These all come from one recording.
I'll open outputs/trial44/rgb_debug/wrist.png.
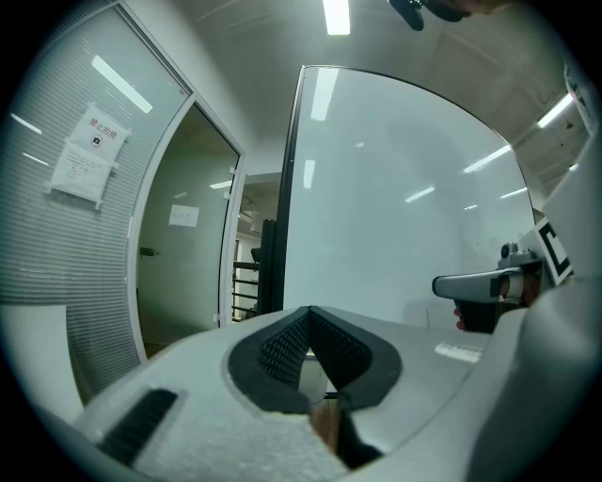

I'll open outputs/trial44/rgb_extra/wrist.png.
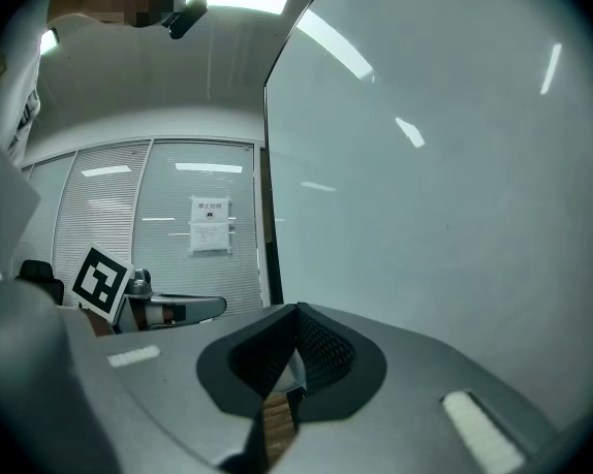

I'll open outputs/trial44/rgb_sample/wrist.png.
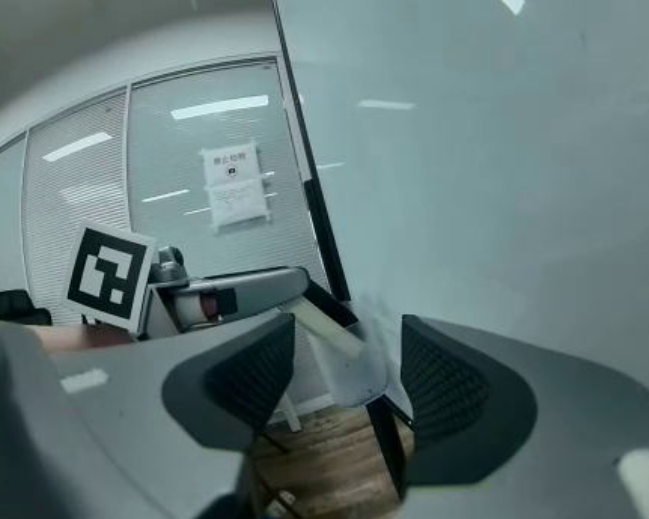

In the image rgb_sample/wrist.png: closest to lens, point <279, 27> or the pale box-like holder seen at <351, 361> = pale box-like holder seen at <351, 361>
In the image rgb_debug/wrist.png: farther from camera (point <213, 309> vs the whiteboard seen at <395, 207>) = point <213, 309>
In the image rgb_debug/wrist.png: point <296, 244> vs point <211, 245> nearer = point <296, 244>
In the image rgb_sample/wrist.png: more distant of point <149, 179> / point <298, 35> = point <149, 179>
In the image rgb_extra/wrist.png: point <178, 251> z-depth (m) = 1.050
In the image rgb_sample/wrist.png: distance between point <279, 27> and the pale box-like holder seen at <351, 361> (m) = 0.497
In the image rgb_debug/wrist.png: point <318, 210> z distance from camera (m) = 0.231
